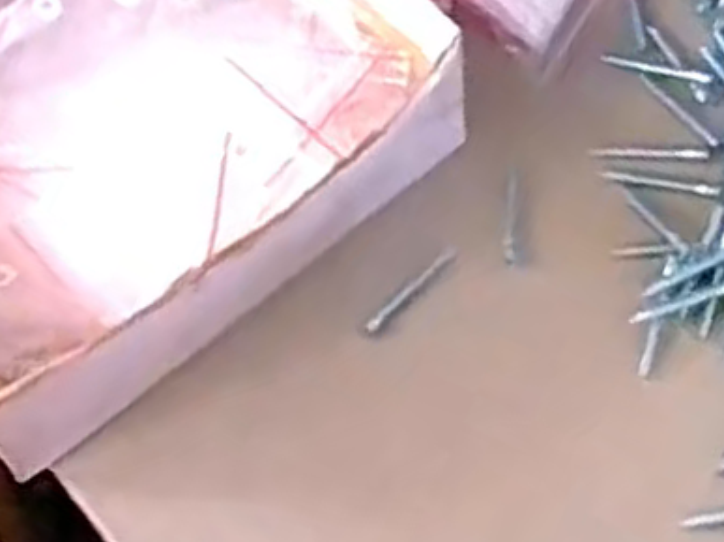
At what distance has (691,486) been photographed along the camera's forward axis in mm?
423

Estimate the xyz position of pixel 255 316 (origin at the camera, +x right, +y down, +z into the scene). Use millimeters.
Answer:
(-40, 17, 461)

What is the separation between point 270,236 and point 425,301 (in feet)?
0.244

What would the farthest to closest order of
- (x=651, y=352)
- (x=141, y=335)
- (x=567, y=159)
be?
1. (x=567, y=159)
2. (x=651, y=352)
3. (x=141, y=335)

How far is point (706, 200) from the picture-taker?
47.9 centimetres

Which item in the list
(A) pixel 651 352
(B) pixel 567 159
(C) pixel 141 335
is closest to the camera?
(C) pixel 141 335

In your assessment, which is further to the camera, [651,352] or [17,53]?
[17,53]

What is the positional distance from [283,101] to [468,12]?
0.310 ft

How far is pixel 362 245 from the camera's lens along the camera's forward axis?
476mm

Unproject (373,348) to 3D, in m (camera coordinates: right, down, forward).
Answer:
(0.004, 0.029, 0.459)

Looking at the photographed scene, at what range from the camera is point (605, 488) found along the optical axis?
428 mm

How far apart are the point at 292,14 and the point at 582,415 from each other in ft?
0.695

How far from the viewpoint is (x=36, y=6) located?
1.640ft

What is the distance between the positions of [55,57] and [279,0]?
9.7cm

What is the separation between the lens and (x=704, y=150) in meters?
0.497

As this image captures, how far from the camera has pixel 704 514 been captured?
416 mm

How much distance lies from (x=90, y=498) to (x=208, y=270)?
0.311ft

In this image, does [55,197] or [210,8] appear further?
[210,8]

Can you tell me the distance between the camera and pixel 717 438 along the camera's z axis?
429mm

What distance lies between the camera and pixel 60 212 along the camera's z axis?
0.464 m

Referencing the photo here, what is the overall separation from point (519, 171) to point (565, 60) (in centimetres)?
6.4

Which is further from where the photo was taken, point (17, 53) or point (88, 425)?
point (17, 53)

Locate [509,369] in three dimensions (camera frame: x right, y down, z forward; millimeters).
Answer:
(56, 37, 454)
